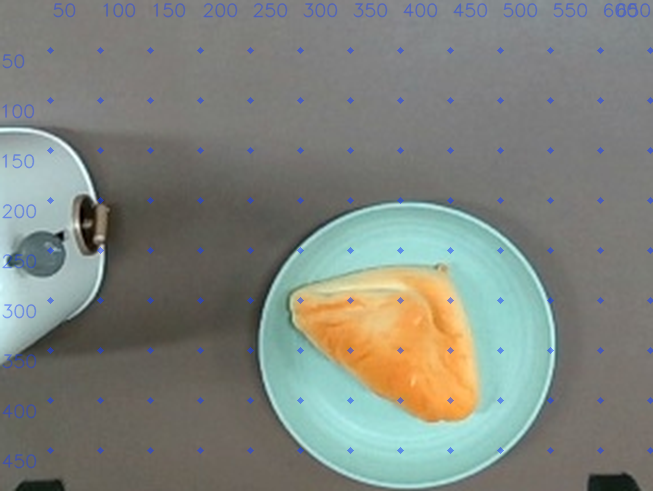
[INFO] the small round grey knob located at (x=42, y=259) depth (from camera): 476 mm.
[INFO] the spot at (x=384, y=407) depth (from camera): 627 mm.
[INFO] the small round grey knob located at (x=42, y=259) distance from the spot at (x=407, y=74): 261 mm.
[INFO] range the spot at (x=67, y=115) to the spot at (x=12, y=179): 115 mm.
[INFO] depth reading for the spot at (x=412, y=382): 583 mm.
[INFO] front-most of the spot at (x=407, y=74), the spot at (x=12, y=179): The spot at (x=12, y=179).
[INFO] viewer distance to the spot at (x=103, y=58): 600 mm.
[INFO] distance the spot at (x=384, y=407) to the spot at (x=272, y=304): 108 mm.
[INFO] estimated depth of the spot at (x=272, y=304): 605 mm.
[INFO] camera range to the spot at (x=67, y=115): 610 mm.
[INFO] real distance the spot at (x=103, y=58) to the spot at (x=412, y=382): 300 mm.
